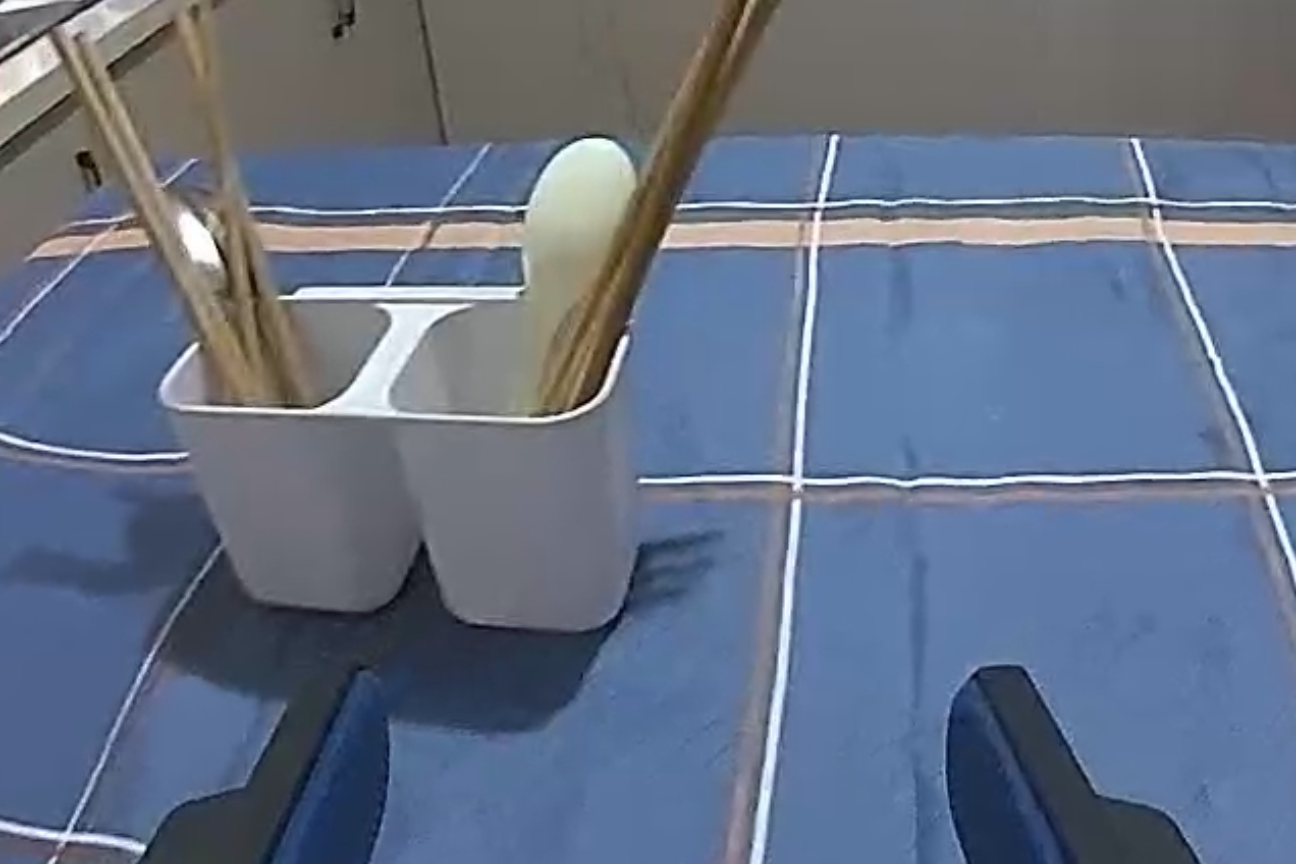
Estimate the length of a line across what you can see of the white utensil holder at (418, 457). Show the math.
Actual size ≈ 10.5 cm
Edge pixels: (399, 290), (399, 585)
Size in pixels = 585 - 290 = 295 px
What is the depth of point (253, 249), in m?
0.439
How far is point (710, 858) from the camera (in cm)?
33.7
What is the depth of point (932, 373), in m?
0.531
